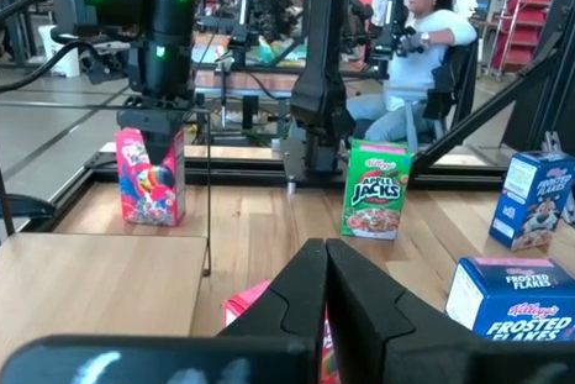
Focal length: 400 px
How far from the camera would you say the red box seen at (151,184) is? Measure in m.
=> 0.497 m.
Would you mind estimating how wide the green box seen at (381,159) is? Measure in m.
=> 0.072 m.
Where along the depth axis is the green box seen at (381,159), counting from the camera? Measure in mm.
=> 487 mm.
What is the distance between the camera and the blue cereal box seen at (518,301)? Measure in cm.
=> 25.0 cm.
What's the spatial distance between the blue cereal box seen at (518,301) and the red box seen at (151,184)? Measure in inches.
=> 16.2 in.
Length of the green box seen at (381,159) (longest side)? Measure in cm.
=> 12.7 cm.
